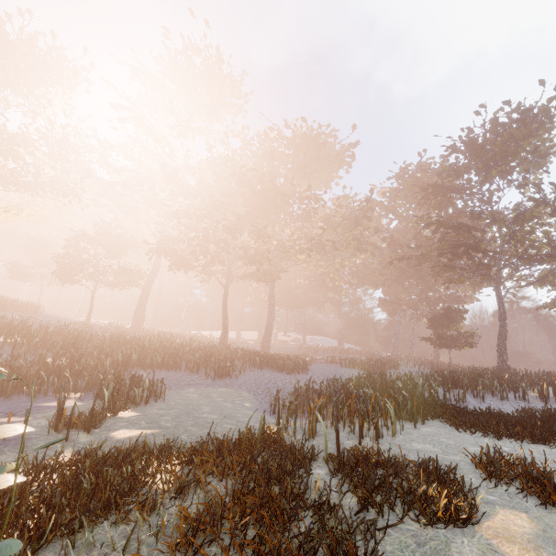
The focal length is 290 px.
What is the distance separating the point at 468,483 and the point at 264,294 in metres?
58.8

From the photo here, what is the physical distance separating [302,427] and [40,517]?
6590 mm

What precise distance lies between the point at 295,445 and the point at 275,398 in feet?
21.2

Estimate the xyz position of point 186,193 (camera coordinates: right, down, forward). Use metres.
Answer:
(-10.09, -9.46, 32.74)

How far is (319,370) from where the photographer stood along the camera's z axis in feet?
97.9

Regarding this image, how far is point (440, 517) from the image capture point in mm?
4528

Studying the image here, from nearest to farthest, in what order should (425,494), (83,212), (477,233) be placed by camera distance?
(425,494) → (477,233) → (83,212)

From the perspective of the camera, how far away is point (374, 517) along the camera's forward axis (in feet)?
14.5

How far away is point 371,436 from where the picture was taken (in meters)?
8.92

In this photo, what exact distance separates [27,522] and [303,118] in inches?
1698

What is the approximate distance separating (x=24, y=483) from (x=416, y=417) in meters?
11.6

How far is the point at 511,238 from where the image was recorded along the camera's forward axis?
24.3 metres

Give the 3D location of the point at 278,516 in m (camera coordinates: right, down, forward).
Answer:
(0.01, 3.49, 4.33)

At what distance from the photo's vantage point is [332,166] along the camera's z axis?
48845 millimetres

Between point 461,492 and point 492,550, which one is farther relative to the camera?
point 461,492

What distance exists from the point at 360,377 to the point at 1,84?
41182 mm

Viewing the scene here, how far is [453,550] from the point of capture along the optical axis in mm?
3968

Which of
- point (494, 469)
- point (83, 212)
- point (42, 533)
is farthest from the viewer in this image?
point (83, 212)

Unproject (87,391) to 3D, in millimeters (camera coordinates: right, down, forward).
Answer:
(-8652, 5147, 13590)

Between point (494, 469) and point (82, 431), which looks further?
point (82, 431)

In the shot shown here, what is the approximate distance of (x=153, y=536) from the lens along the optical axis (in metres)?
4.12

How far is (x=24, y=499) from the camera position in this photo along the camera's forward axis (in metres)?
4.34

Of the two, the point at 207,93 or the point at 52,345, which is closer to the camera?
the point at 52,345
